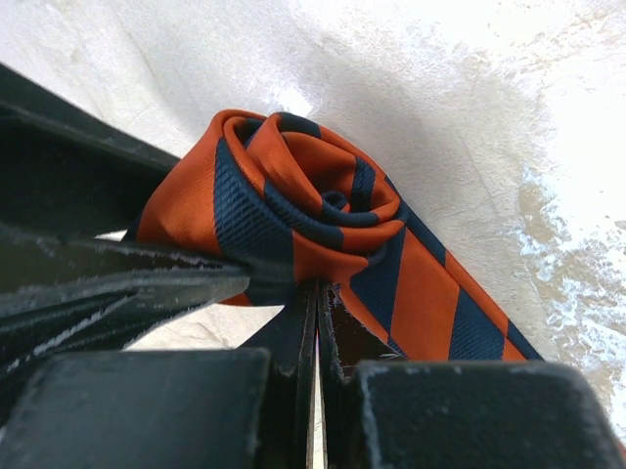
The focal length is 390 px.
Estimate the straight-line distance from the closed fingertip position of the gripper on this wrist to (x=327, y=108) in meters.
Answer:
0.071

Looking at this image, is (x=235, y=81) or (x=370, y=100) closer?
(x=370, y=100)

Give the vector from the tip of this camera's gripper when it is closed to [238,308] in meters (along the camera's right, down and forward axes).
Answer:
(-0.042, 0.017, 0.051)

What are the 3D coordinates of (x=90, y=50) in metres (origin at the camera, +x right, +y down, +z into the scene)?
(-0.119, -0.099, 0.197)

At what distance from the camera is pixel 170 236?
9.7cm

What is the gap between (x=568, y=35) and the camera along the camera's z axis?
117 millimetres

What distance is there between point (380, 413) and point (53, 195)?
0.097 m

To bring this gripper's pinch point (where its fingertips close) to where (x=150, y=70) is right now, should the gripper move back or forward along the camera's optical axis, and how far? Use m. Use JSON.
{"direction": "forward", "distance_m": 0.035}

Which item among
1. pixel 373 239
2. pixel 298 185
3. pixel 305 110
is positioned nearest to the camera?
pixel 298 185

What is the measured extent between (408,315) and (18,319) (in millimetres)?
121

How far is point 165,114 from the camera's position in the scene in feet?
0.615

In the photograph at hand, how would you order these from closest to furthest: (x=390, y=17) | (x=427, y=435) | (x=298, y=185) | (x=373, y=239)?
1. (x=427, y=435)
2. (x=298, y=185)
3. (x=373, y=239)
4. (x=390, y=17)

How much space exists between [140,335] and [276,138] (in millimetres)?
65

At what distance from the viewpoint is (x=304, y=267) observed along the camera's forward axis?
111 mm

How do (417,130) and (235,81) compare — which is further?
(235,81)

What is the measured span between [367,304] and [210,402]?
0.404 feet

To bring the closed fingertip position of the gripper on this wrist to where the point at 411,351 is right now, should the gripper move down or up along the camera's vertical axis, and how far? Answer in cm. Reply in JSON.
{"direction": "down", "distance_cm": 2.6}

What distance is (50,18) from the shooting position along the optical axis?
0.203 meters

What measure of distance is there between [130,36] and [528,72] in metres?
0.177

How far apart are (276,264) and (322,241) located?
15mm

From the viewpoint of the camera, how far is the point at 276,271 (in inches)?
4.40

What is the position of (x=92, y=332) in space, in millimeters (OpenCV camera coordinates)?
(-55, 22, 92)

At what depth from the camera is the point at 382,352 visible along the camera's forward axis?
0.082 m

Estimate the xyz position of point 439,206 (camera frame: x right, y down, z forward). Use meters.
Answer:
(0.045, -0.013, 0.146)

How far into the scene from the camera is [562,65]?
120mm

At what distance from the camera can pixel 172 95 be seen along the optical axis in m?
0.183

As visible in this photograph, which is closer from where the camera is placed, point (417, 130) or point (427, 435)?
point (427, 435)
